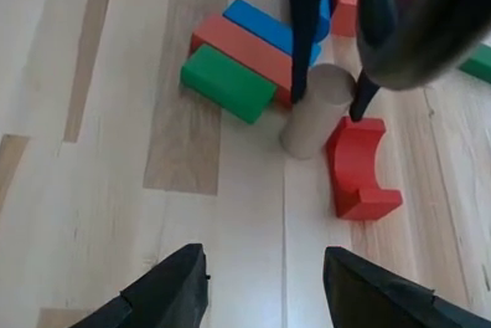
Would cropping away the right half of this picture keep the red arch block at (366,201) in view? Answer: No.
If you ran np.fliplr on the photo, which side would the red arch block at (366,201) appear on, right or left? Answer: Left.
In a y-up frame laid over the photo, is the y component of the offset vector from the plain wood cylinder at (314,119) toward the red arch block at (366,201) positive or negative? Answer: Negative.
